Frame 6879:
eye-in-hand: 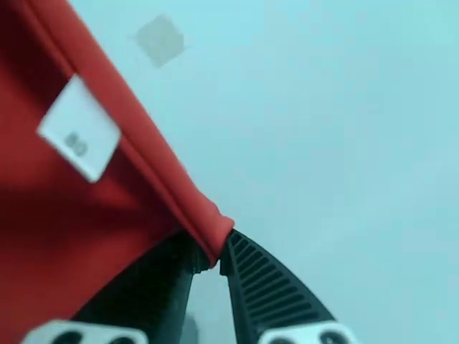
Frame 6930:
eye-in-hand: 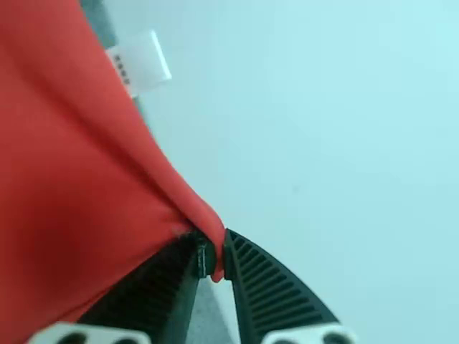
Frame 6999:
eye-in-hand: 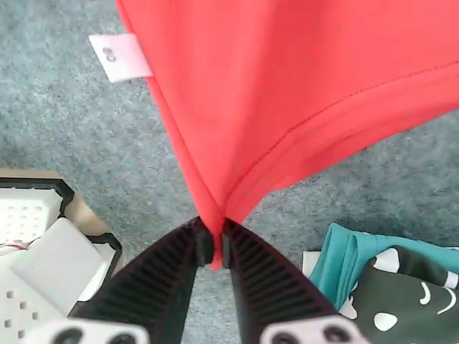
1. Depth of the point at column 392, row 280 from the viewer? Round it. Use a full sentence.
By my estimate, the point at column 392, row 280 is 16 centimeters from the camera.
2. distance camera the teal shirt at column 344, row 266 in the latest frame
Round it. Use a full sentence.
In camera coordinates, the teal shirt at column 344, row 266 in the latest frame has a depth of 18 centimeters.
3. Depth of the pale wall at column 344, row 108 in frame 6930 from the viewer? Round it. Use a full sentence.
The depth of the pale wall at column 344, row 108 in frame 6930 is 25 centimeters.
